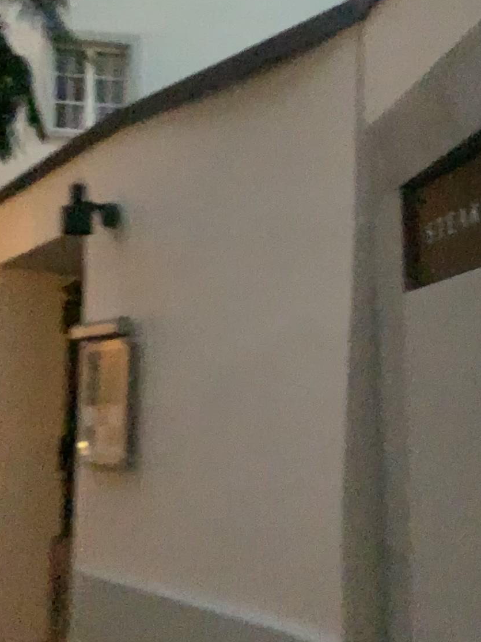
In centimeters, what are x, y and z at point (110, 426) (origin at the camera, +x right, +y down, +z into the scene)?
(-51, 42, 371)

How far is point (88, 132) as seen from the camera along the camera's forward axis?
4.11 meters

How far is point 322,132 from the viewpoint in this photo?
114 inches

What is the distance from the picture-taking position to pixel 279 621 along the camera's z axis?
2.81 metres

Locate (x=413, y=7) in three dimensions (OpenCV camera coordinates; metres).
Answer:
(0.45, -0.81, 2.35)

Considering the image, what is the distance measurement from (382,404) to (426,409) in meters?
0.35

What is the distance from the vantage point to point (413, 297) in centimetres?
233

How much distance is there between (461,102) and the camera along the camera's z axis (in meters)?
2.05

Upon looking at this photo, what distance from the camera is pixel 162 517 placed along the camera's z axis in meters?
3.41

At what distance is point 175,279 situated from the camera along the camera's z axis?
11.5ft

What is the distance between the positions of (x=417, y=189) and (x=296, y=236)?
0.65 metres

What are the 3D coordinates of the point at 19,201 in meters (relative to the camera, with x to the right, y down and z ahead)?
(-1.16, -0.63, 4.97)

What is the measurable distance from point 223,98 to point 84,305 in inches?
44.8

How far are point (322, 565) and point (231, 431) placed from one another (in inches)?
24.3

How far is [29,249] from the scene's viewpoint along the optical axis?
4.97m

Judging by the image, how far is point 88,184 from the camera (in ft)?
13.7
